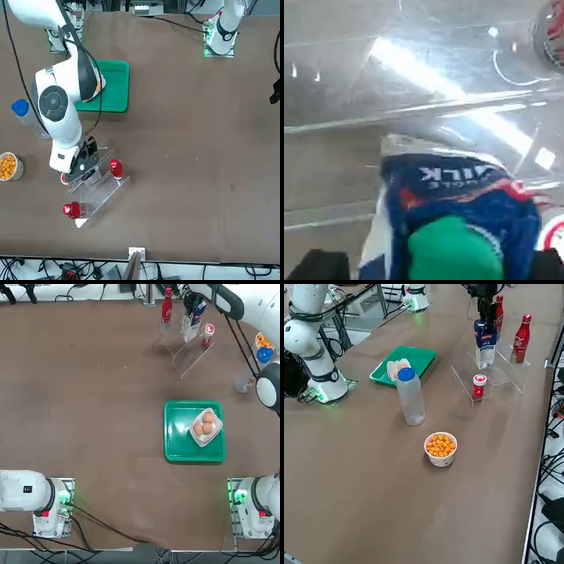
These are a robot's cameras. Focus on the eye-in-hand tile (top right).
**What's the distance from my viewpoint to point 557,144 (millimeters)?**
Roughly 419 mm.

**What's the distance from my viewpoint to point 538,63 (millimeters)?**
Roughly 257 mm.

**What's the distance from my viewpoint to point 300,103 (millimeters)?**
Roughly 255 mm.

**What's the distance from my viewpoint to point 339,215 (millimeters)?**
Roughly 419 mm.

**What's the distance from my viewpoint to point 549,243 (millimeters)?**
Roughly 312 mm.

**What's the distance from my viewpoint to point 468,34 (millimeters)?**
Roughly 254 mm.

